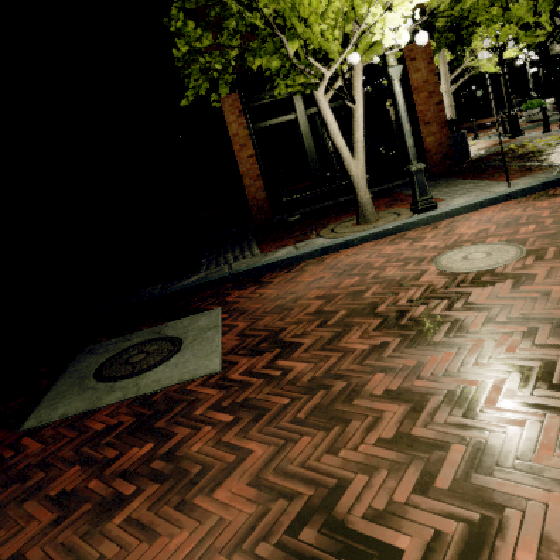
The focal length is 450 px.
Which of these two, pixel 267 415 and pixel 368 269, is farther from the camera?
pixel 368 269

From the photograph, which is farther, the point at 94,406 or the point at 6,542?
the point at 94,406

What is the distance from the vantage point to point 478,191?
342 inches

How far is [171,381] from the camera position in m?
4.65

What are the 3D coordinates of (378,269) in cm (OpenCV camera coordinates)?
(133, -17, 632)

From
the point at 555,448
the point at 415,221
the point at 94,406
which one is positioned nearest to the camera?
the point at 555,448

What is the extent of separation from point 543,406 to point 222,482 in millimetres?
2051

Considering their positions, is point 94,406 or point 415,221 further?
point 415,221

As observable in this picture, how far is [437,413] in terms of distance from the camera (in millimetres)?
3154

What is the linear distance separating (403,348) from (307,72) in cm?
552

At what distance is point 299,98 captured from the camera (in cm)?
1157

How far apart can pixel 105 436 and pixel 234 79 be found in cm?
944

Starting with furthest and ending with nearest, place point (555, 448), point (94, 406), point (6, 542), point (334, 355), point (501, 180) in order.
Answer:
point (501, 180) → point (94, 406) → point (334, 355) → point (6, 542) → point (555, 448)

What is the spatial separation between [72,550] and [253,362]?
215cm

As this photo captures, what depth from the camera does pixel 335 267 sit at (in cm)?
692

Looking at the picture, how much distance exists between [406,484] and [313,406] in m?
1.05

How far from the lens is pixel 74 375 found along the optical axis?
18.1 ft

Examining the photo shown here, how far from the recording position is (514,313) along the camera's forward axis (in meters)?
4.16

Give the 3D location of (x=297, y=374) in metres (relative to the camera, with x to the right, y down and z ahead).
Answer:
(0.14, 0.81, 4.14)

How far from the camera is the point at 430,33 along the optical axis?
1150cm

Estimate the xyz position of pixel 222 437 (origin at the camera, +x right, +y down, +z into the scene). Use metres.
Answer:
(-0.44, 1.16, 3.52)

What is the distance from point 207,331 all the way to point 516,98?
33.9m

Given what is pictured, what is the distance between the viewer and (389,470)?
2797 mm
